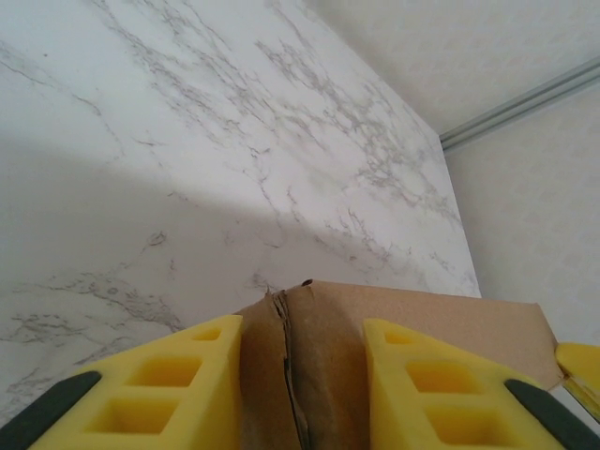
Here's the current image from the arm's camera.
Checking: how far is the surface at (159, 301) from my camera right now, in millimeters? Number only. 227
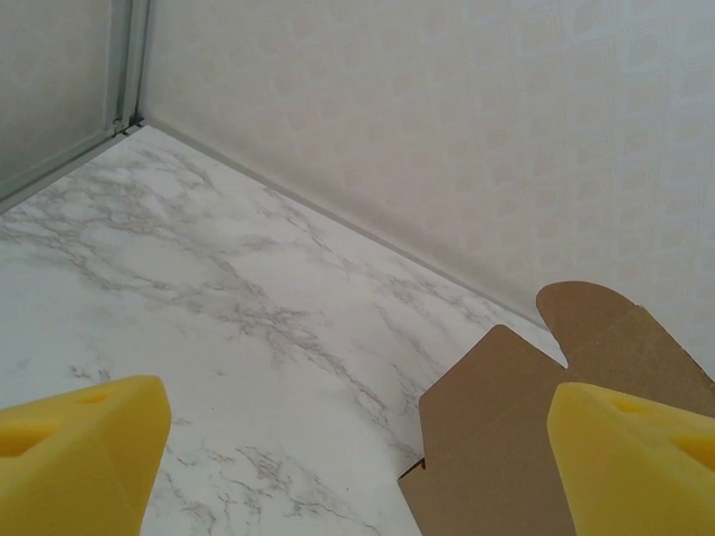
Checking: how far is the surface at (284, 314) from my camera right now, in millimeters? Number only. 451
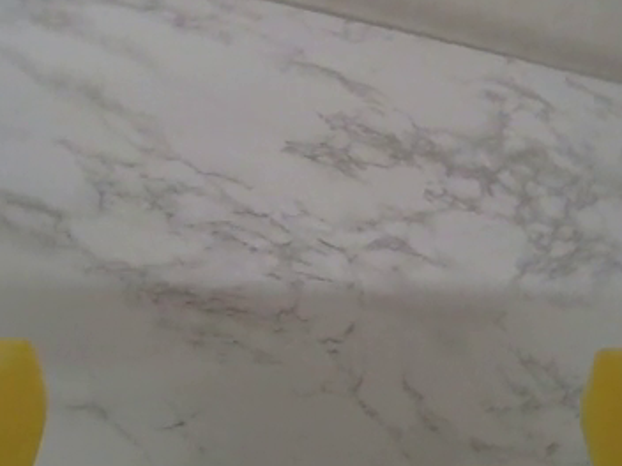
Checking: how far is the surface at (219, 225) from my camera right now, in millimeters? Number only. 427
